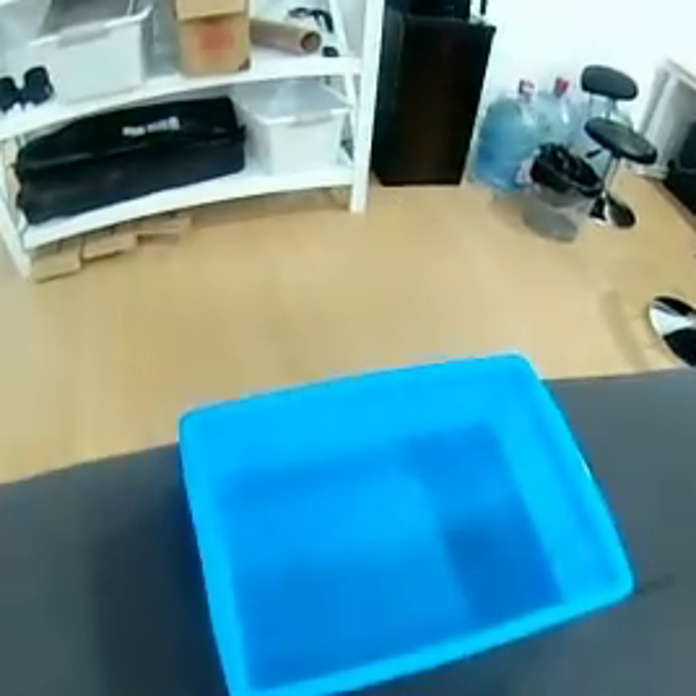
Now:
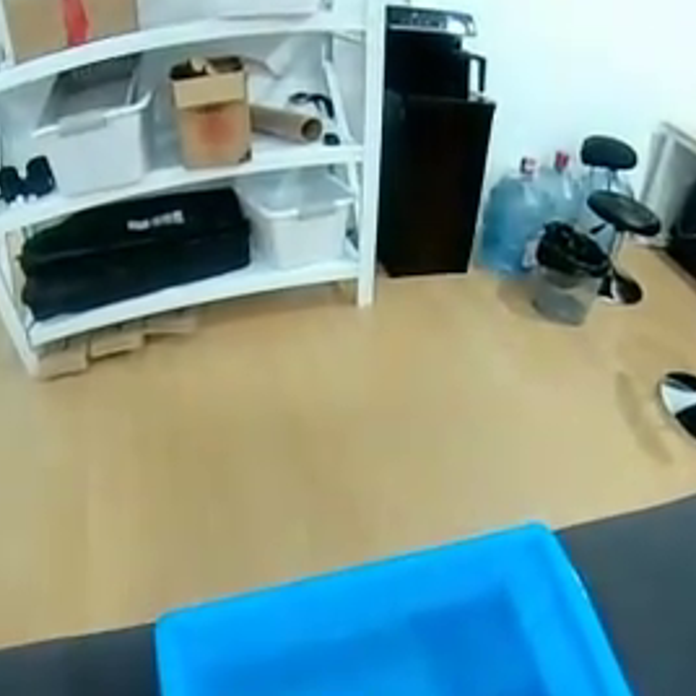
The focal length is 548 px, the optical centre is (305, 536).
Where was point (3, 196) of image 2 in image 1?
[0, 105]
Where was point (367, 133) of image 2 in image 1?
[366, 48]
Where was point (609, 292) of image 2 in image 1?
[601, 214]
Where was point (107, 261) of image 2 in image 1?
[102, 165]
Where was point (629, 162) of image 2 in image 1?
[630, 93]
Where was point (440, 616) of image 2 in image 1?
[429, 439]
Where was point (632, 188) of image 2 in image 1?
[631, 118]
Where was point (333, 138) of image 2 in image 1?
[332, 51]
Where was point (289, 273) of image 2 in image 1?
[283, 178]
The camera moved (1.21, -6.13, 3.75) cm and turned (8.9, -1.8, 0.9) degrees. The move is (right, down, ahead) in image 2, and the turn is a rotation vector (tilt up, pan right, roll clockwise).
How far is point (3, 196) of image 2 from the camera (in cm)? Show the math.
Same point in image 1: (0, 105)
Lens distortion: too large to triangulate
Depth ≈ 111.8 cm
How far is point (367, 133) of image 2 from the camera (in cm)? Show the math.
Same point in image 1: (366, 48)
Lens distortion: too large to triangulate
Depth ≈ 116.1 cm
